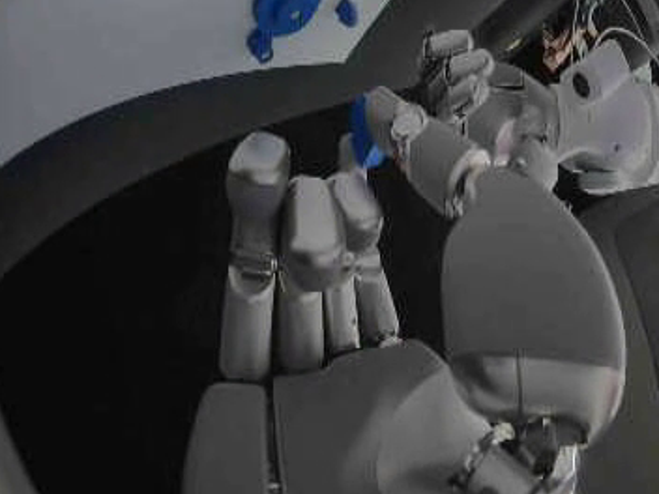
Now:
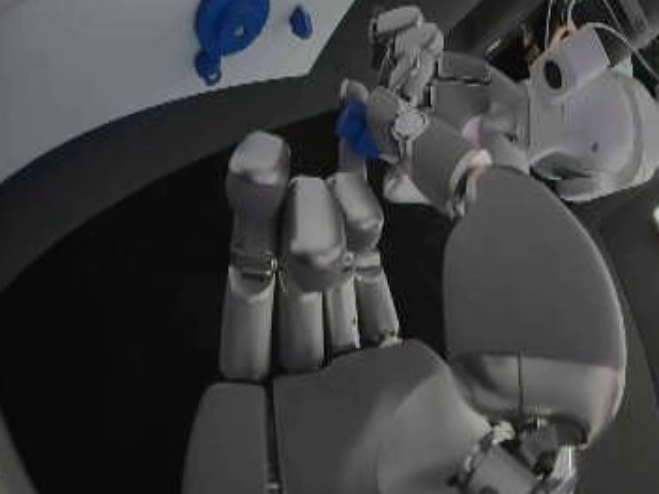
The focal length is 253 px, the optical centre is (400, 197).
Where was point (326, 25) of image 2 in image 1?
[368, 15]
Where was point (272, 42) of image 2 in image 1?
[320, 28]
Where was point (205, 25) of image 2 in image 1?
[263, 6]
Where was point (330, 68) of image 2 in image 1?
[369, 60]
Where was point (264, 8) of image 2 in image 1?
out of view
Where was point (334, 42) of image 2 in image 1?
[374, 32]
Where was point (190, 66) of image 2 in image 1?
[244, 44]
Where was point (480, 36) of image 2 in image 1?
[501, 33]
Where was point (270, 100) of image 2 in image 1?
[308, 84]
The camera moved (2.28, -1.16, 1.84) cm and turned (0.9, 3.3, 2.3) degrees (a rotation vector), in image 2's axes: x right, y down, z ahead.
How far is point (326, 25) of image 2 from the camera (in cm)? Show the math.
Same point in image 1: (368, 15)
Lens distortion: too large to triangulate
Estimated depth ≈ 26.4 cm
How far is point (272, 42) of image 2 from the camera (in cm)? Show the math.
Same point in image 1: (320, 28)
Lens distortion: too large to triangulate
Estimated depth ≈ 21.9 cm
